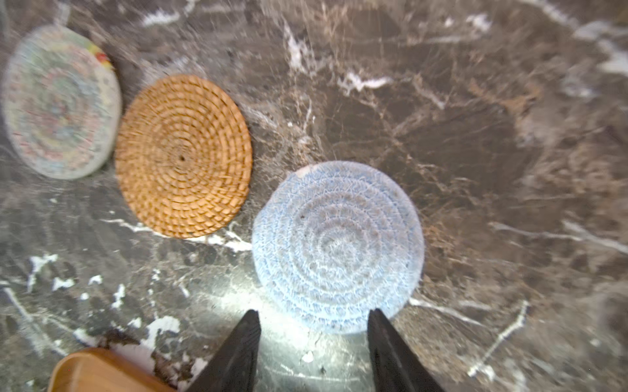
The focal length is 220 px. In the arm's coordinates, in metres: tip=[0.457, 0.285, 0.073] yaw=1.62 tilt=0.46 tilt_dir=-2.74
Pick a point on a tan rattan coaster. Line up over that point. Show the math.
Tan rattan coaster: at (184, 157)
Going straight down, the gripper lands at: (322, 275)
Offset right in the picture ≈ -0.098 m
Offset up in the picture ≈ 0.075 m
Picture right, in the arm's axes = (cos(yaw), sin(yaw)) = (cos(1.62), sin(1.62)) = (-0.049, 0.999)
Picture up, in the arm's axes = (-sin(yaw), cos(yaw)) = (-0.999, -0.049)
Move = offset right * picture right + offset up * picture up = -0.098 * (-0.049, 0.999) + 0.075 * (-0.999, -0.049) = (-0.070, -0.102) m
Goal = tip + move = (0.457, 0.285) + (-0.070, -0.102) = (0.387, 0.183) m
Distance to move = sqrt((-0.070)^2 + (-0.102)^2) = 0.124 m
Already lined up (within 0.02 m)? 0.124 >= 0.02, so no
